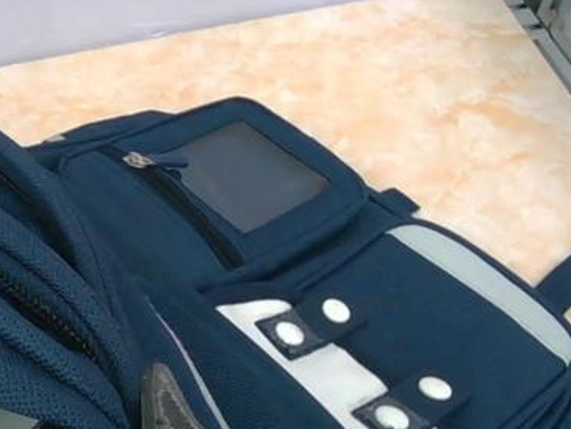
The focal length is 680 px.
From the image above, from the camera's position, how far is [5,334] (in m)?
0.114

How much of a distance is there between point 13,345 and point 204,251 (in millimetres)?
289

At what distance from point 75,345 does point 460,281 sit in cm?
31.8

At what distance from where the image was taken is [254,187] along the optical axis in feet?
1.478

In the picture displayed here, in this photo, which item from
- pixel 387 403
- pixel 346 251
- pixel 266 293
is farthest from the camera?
pixel 346 251

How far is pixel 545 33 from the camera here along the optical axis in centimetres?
64.7

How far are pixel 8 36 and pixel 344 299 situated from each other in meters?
0.382

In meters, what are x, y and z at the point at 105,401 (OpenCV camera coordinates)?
(-0.030, 0.032, 0.109)

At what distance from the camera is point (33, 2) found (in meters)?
0.553

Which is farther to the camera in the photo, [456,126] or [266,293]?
[456,126]

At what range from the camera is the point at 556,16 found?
673mm

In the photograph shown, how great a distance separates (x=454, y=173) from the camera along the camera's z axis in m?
0.515

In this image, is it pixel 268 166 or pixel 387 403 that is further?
pixel 268 166

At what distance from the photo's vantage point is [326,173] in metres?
0.467

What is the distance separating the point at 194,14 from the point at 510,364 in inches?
15.58

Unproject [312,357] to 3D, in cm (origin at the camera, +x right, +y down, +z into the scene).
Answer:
(1.3, 7.4, 35.3)

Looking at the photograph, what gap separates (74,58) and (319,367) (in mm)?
383

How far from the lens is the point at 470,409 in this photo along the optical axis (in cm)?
34.9

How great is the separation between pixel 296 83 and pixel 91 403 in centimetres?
48.6

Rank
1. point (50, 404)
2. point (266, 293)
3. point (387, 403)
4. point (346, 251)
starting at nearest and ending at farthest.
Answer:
point (50, 404) < point (387, 403) < point (266, 293) < point (346, 251)

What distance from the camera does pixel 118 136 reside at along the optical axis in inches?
18.69

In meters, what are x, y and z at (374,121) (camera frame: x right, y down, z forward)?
(0.064, -0.069, 0.546)
